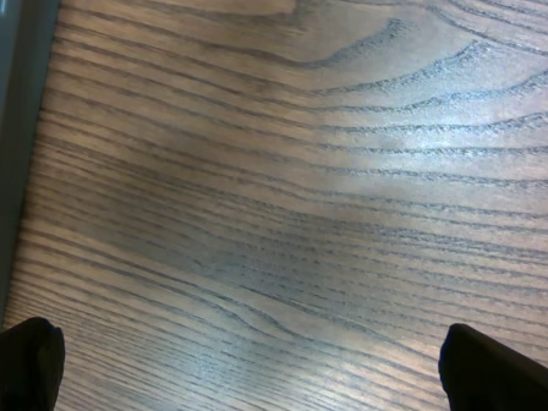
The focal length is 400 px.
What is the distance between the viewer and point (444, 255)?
16.5 centimetres

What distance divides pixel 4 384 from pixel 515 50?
0.596 feet

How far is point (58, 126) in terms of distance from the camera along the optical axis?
0.168 meters

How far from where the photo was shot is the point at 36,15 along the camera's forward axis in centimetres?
14.5

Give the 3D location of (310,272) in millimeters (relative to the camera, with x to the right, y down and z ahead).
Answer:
(15, 28, 172)

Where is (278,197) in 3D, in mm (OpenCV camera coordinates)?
(1, -3, 166)

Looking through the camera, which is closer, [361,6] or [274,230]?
[361,6]

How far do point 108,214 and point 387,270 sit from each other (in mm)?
124

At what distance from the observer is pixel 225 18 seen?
0.502ft

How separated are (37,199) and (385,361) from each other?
0.173 metres

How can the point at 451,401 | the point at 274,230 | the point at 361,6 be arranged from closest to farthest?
1. the point at 451,401
2. the point at 361,6
3. the point at 274,230

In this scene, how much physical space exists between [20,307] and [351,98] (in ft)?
0.605

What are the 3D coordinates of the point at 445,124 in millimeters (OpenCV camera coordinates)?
(65, -31, 155)

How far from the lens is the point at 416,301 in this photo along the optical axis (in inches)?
6.72

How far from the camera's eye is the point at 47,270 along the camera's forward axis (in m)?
0.183

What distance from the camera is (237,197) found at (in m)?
0.168

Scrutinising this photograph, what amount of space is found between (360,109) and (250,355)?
0.388ft

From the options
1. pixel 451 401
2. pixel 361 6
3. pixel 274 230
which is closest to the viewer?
pixel 451 401

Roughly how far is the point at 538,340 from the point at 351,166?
0.105 m

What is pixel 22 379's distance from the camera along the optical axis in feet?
0.261

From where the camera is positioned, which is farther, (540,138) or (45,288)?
(45,288)

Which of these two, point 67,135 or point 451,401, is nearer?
point 451,401

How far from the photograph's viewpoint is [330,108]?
157 millimetres
